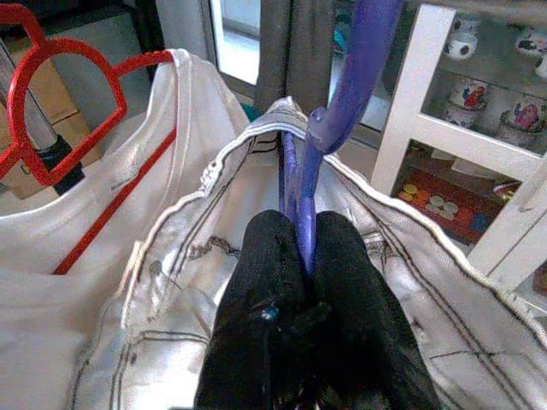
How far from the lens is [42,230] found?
0.691 feet

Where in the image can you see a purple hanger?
(340,113)

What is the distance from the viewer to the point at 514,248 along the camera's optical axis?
780mm

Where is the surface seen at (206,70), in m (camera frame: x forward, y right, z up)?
(0.327, -0.063, 0.124)

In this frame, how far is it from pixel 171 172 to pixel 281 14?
35.64 inches

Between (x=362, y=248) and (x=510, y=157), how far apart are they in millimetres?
748

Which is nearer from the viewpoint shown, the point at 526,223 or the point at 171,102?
the point at 171,102

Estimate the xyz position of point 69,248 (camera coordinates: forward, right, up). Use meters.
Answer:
(0.224, -0.131, -0.030)

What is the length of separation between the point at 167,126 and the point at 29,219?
0.427ft

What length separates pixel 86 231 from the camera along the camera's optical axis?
0.757ft

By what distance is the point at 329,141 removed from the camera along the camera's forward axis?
2.43 inches

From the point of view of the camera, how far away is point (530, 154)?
647mm

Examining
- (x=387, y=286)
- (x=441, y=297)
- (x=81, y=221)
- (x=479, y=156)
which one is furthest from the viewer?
(x=479, y=156)

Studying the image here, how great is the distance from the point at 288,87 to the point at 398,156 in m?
0.506

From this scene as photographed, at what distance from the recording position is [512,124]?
730mm

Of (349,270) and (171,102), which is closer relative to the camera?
(349,270)

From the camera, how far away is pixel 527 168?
0.662 meters

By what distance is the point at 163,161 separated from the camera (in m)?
0.294
